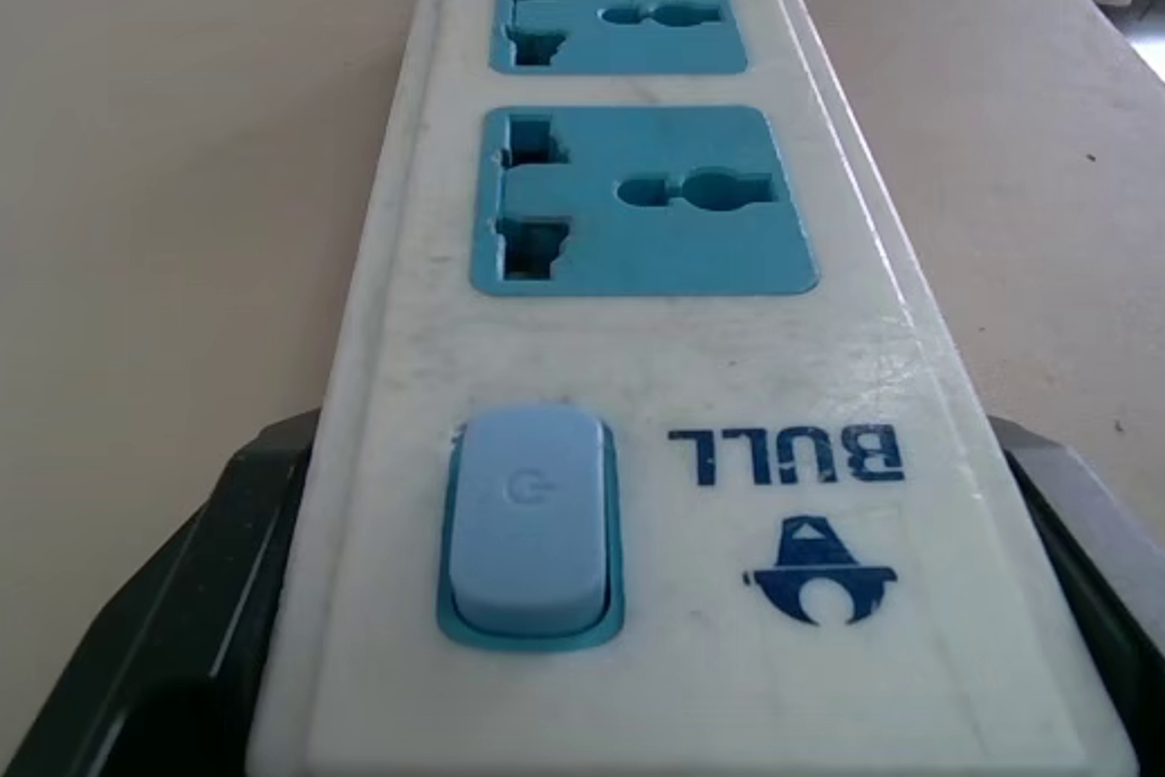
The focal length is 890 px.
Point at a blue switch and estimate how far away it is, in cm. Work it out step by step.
Pixel: (530, 528)
Opposite edges: (447, 526), (616, 526)
Span in pixels = 616 - 447 = 169 px
Actual span: about 1.2 cm
Distance from the camera = focal length * actual span / span in pixels = 890 * 1.2 / 169 = 6.3 cm
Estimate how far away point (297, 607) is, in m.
0.063
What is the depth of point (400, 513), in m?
0.067
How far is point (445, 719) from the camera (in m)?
0.056
